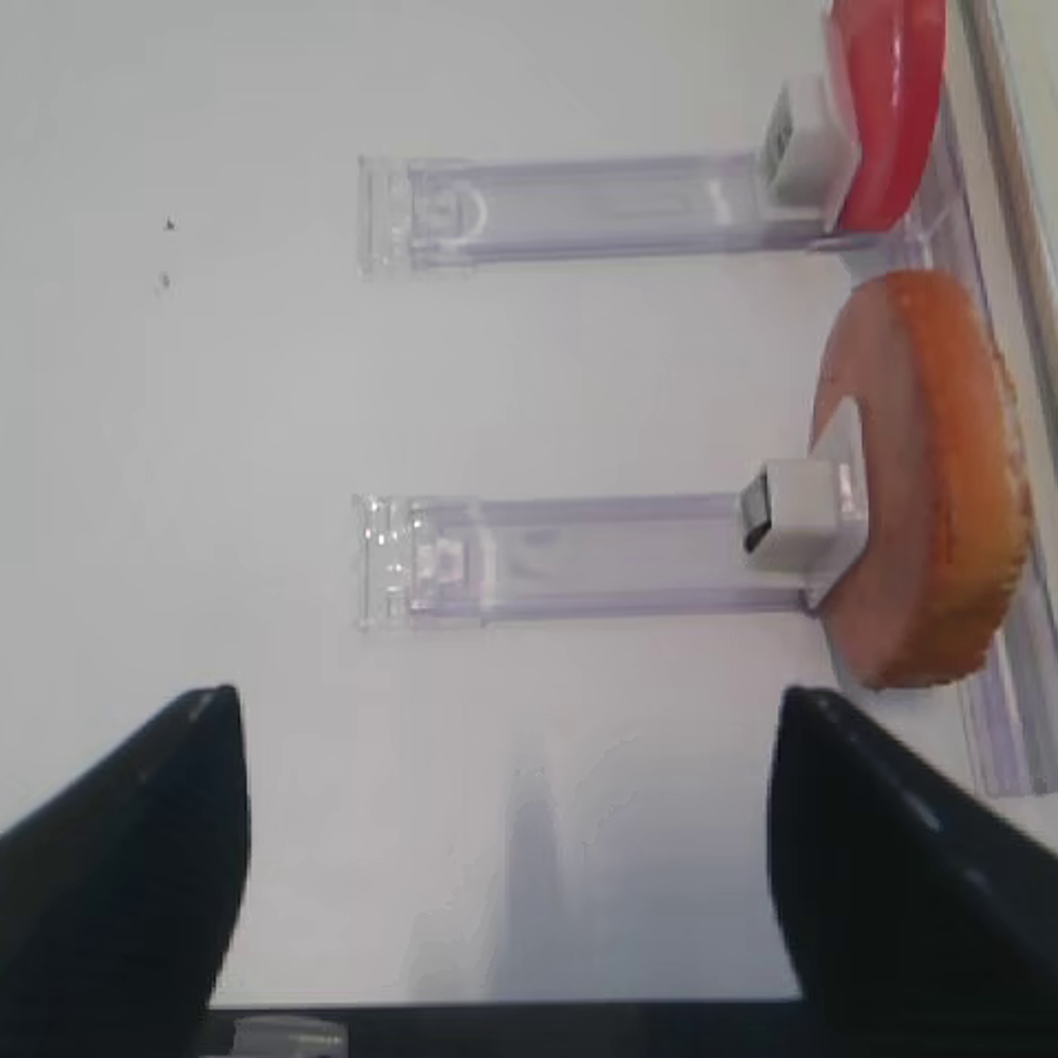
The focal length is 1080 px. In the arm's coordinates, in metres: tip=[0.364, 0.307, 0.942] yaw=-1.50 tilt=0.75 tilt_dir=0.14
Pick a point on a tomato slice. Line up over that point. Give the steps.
Tomato slice: at (891, 38)
Spot straight below the gripper: (544, 829)
Offset right in the picture ≈ 0.093 m
Offset up in the picture ≈ 0.185 m
Picture right, in the arm's axes = (cos(yaw), sin(yaw)) = (cos(-1.50), sin(-1.50)) = (0.071, -0.997)
Picture up, in the arm's axes = (-sin(yaw), cos(yaw)) = (0.997, 0.071)
Move = offset right * picture right + offset up * picture up = 0.093 * (0.071, -0.997) + 0.185 * (0.997, 0.071) = (0.191, -0.080) m
Goal = tip + move = (0.364, 0.307) + (0.191, -0.080) = (0.555, 0.227) m
Distance to move = sqrt(0.191^2 + (-0.080)^2) = 0.207 m
Lined up before moving (within 0.02 m)? 0.207 >= 0.02, so no
